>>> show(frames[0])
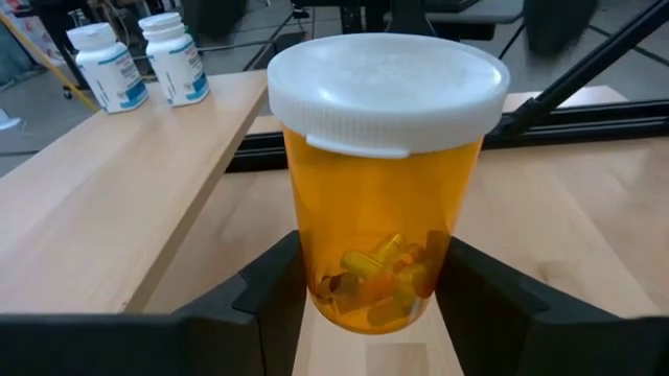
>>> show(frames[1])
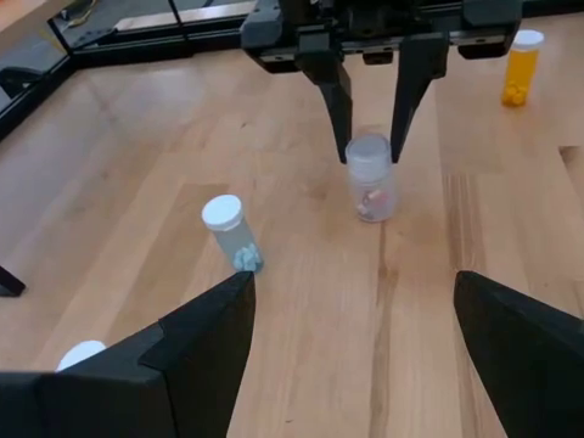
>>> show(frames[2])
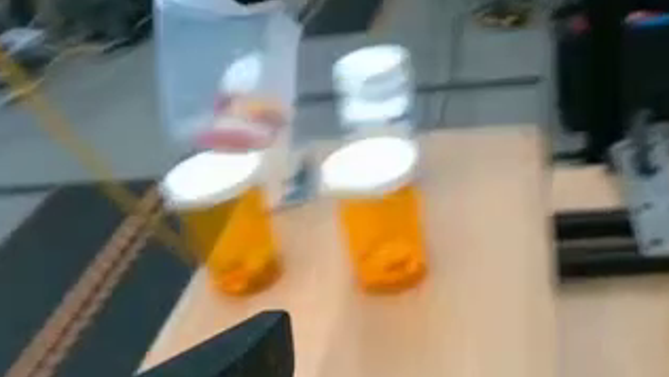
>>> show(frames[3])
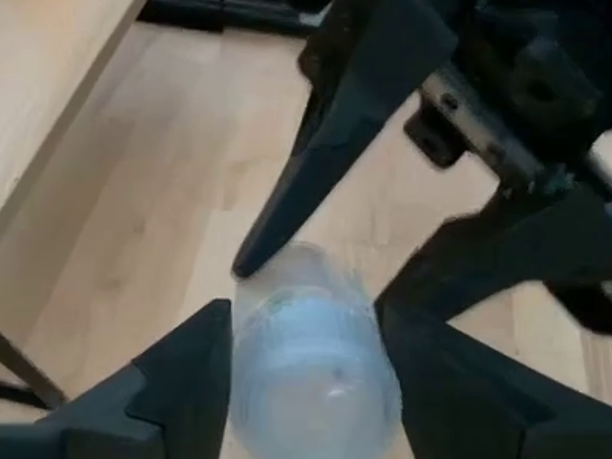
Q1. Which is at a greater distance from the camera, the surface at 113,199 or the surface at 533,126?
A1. The surface at 113,199.

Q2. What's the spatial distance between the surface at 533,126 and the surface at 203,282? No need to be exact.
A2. About 26 cm.

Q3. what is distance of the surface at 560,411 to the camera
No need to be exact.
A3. About 6 cm.

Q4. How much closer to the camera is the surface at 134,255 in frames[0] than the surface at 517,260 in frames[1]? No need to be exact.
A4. 6 cm.

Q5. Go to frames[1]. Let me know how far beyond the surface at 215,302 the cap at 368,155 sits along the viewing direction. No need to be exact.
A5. About 18 cm.

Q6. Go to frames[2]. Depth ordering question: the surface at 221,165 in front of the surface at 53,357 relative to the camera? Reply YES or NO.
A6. YES.

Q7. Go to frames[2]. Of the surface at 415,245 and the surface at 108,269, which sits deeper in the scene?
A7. The surface at 108,269.

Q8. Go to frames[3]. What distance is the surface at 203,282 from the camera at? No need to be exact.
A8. About 36 cm.

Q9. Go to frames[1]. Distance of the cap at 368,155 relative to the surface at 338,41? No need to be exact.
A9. About 8 cm.

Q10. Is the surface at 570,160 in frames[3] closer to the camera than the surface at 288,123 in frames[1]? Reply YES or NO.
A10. YES.

